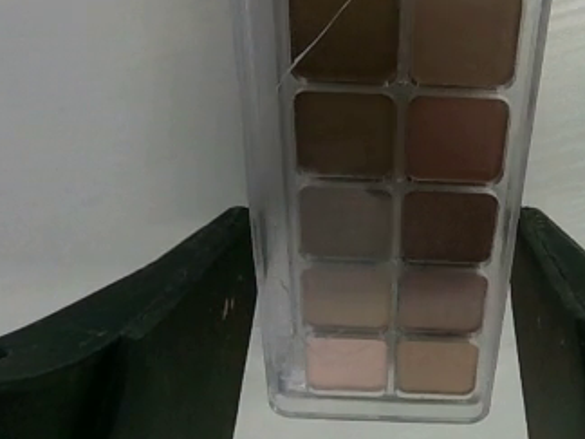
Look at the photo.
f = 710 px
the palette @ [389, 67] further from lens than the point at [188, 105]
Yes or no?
No

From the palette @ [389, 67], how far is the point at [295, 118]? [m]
About 0.019 m

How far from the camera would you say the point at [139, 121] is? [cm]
About 15.5 cm

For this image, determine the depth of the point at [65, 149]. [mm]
About 161 mm

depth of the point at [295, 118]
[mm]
About 126 mm

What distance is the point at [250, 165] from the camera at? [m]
About 0.135 m

